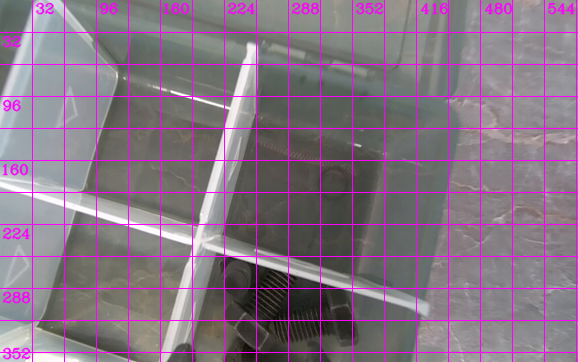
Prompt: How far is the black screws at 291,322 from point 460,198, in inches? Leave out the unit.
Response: 4

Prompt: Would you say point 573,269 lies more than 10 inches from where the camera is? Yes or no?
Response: no

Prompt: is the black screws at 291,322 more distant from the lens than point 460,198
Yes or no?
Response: no

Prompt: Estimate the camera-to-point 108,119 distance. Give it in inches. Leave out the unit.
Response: 6

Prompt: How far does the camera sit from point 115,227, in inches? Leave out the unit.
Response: 5

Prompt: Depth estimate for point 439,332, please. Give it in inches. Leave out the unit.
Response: 6

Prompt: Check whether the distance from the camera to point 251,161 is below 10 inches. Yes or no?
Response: yes

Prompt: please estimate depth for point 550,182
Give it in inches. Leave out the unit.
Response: 7

